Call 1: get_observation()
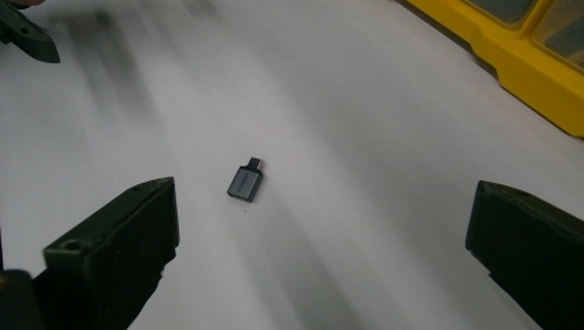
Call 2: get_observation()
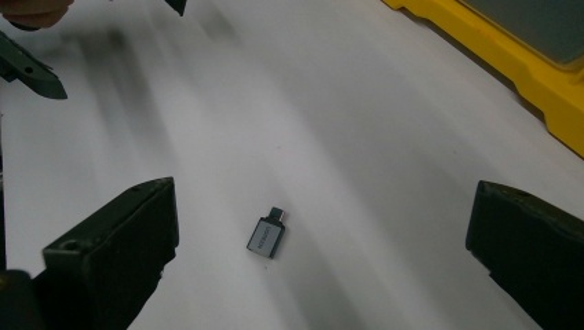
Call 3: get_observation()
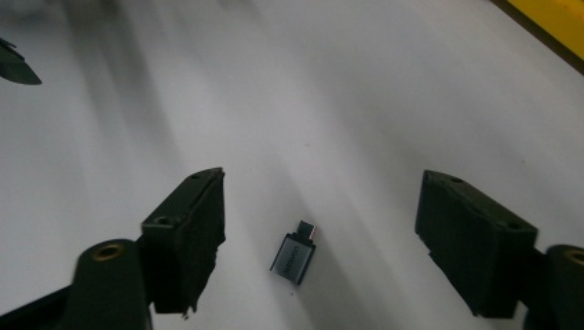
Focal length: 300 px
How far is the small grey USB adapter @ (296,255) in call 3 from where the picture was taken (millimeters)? I'd estimate 131 millimetres.
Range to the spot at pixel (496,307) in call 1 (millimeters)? About 137 millimetres from the camera.
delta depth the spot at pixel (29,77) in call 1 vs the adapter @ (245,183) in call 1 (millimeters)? Approximately 72 millimetres.
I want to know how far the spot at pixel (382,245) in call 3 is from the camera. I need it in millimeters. Approximately 137 millimetres.
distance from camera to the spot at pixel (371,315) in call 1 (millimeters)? I'd say 140 millimetres.
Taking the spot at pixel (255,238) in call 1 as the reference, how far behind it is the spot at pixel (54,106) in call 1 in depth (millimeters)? The spot at pixel (54,106) in call 1 is 63 millimetres farther back.
